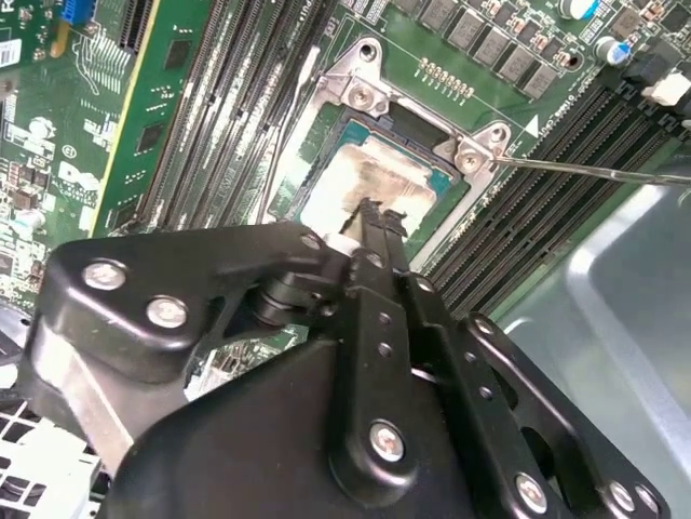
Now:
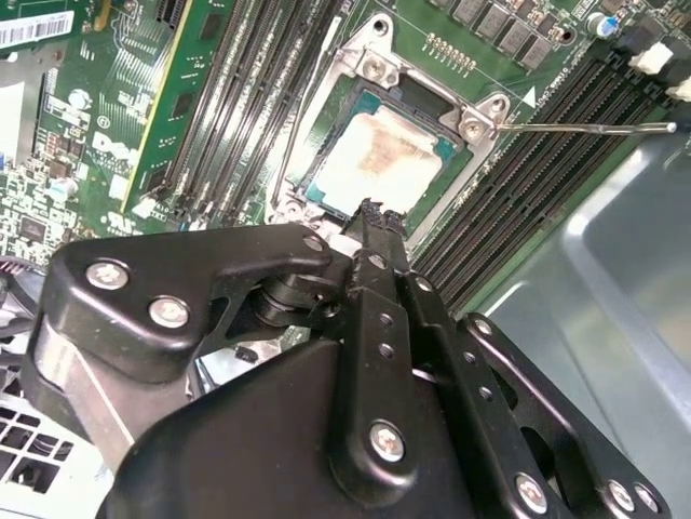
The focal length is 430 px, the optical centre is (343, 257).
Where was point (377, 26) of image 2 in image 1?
[364, 50]
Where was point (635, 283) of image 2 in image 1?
[647, 333]
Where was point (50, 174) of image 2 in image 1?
[14, 205]
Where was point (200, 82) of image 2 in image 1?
[170, 112]
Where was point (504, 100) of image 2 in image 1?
[505, 129]
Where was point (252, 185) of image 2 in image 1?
[232, 217]
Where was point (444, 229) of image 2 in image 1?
[439, 264]
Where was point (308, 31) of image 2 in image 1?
[288, 56]
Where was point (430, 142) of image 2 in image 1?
[423, 174]
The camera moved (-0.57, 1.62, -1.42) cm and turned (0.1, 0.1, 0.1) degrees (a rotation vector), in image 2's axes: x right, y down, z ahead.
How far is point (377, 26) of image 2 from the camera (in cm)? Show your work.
In image 1: (364, 50)
Lens distortion: small
Without the rotation = (364, 50) rotated by (-0.1, -0.1, -0.1) degrees = (363, 51)
Shift in y = 51 - 26 = 25 px
Pixels from centre = 51 - 257 = -206 px
Depth = (focal length * move down - pixels from centre * move ahead) / shift = (430 * 1.62 - (-206) * (-1.42)) / 25 = (696.6 - 292.52) / 25 = 404.08 / 25 = 16.2 cm
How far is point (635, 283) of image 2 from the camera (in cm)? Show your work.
In image 1: (647, 333)
Lens distortion: small
Without the rotation = (647, 333) rotated by (-0.1, -0.1, -0.1) degrees = (646, 333)
Shift in y = 333 - 283 = 50 px
Pixels from centre = 333 - 257 = 76 px
Depth = (focal length * move down - pixels from centre * move ahead) / shift = (430 * 1.62 - 76 * (-1.42)) / 50 = (696.6 - (-107.92)) / 50 = 804.52 / 50 = 16.1 cm
